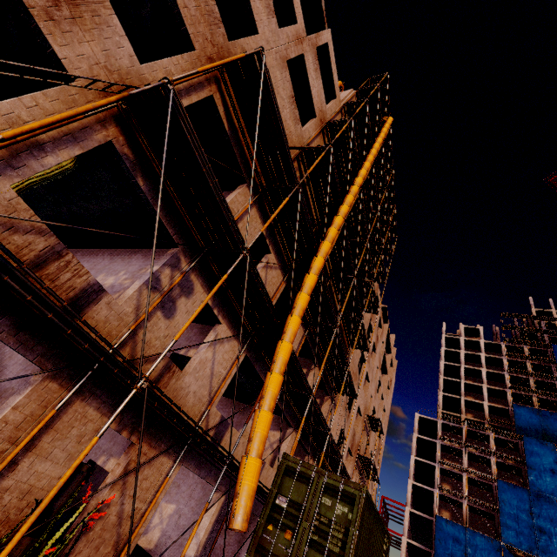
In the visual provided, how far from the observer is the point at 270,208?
11375 millimetres

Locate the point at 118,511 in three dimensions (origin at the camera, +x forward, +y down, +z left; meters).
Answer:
(6.73, 5.63, 3.86)

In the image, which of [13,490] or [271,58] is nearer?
[13,490]

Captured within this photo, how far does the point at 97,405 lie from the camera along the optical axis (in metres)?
6.17

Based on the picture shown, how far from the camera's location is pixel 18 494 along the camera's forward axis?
5062 mm

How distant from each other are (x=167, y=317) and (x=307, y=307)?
30.7 feet

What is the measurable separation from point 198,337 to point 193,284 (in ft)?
12.5

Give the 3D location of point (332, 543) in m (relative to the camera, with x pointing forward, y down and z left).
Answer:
(6.51, 6.20, -1.27)

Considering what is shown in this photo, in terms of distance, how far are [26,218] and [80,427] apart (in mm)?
4345

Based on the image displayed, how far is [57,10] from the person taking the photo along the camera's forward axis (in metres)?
5.15

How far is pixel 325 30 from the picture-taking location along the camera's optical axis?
51.7ft

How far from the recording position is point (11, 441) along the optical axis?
4.94 meters

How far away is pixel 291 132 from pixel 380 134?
949 cm

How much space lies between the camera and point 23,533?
3730 millimetres

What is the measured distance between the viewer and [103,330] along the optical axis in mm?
6180

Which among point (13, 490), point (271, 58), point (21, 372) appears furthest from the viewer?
point (271, 58)

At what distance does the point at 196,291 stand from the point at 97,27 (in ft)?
20.7

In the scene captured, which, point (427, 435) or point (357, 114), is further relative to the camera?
point (427, 435)

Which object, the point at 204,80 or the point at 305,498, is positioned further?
the point at 204,80

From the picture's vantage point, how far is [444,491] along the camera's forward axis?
161ft

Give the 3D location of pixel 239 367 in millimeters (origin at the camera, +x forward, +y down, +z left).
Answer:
(13539, 4337, 1883)

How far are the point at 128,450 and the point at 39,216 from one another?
10.0 meters

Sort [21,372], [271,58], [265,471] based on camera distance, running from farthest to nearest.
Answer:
[265,471] > [271,58] > [21,372]
